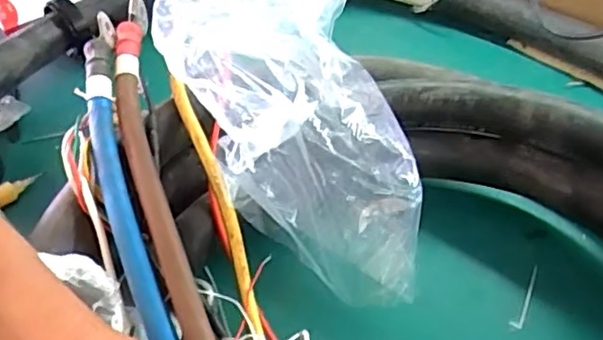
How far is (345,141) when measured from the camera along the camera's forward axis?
0.467 meters

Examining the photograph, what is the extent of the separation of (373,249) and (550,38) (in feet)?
1.088

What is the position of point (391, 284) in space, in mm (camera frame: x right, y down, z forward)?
(60, 76, 415)

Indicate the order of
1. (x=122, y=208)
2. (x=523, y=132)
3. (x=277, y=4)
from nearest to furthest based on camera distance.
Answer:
(x=122, y=208) < (x=523, y=132) < (x=277, y=4)

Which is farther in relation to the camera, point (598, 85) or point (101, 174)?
point (598, 85)

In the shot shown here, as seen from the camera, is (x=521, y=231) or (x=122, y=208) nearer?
(x=122, y=208)

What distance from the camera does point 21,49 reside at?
1.972 feet

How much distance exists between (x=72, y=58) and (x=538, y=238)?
490 millimetres

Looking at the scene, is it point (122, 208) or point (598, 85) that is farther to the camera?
point (598, 85)

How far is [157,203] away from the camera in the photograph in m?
0.412

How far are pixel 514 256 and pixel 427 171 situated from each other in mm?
92

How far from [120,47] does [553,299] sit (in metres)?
0.384

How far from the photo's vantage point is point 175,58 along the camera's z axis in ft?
1.460

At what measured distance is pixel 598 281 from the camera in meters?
0.461

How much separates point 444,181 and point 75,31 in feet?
1.319

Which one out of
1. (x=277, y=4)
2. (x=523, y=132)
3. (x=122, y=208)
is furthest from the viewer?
(x=277, y=4)

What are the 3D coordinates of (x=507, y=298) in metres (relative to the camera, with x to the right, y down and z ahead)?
(0.151, 0.094, 0.458)

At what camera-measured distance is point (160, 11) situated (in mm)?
487

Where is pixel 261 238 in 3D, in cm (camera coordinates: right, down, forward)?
(-2.8, 4.8, 44.0)

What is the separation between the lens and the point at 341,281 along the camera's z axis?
1.396 ft

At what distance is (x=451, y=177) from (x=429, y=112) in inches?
2.15

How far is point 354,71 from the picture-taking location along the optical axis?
45.4 centimetres

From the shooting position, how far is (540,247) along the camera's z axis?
0.480 meters
